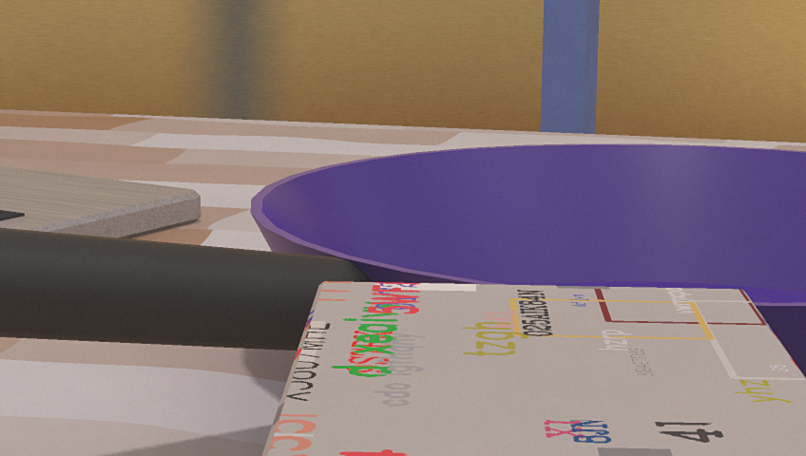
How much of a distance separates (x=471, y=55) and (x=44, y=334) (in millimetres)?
2979

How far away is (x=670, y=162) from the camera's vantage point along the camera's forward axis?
0.62 meters

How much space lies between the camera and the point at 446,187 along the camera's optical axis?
0.59 metres

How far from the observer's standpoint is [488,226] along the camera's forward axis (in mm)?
596

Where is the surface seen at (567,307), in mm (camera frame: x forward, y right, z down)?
(264, 23, 11)

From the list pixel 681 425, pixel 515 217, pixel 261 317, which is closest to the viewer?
pixel 681 425

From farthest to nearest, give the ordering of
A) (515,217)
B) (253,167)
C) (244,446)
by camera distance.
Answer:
1. (253,167)
2. (515,217)
3. (244,446)

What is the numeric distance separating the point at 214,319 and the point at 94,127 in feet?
1.97

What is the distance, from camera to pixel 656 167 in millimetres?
616

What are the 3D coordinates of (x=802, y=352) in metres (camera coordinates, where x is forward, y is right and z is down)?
(0.395, 0.084, 0.026)

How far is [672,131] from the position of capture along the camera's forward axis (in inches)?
137.04

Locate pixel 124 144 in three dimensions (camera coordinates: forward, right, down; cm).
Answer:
(92.0, -13.7, -4.1)

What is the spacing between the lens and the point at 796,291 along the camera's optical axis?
59.1cm

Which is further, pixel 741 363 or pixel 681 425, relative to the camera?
pixel 741 363

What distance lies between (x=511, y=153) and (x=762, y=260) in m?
0.09

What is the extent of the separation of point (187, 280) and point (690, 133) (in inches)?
124.46

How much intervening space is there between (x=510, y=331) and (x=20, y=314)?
0.487 feet

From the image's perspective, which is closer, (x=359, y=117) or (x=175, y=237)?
(x=175, y=237)

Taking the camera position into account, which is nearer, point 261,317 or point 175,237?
point 261,317

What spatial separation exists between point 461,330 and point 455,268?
33.3 cm

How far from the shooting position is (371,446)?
0.20 metres

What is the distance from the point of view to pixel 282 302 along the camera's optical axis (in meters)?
0.41

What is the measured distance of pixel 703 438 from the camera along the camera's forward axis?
203 millimetres
